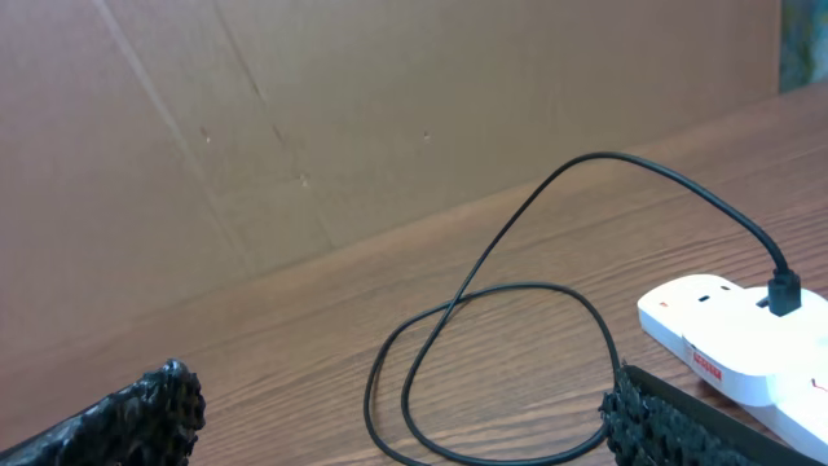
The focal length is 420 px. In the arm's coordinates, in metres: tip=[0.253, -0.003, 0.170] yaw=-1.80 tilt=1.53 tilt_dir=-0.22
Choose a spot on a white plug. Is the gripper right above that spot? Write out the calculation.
White plug: pixel (754, 351)
Going straight down, the gripper lands: below the picture
Gap right in the picture ≈ 0.141 m
Gap up in the picture ≈ 0.097 m
Picture right, in the arm's axes = (cos(yaw), sin(yaw)) = (cos(-1.80), sin(-1.80)) = (-0.227, -0.974)
Picture up, in the arm's axes = (-sin(yaw), cos(yaw)) = (0.974, -0.227)
Move = gap right * picture right + gap up * picture up = 0.141 * (-0.227, -0.974) + 0.097 * (0.974, -0.227) = (0.062, -0.159) m
Goal = tip + move = (0.253, -0.003) + (0.062, -0.159) = (0.315, -0.162) m
Distance to move = sqrt(0.062^2 + (-0.159)^2) = 0.171 m
Lined up (within 0.02 m)? 0.171 >= 0.02, so no
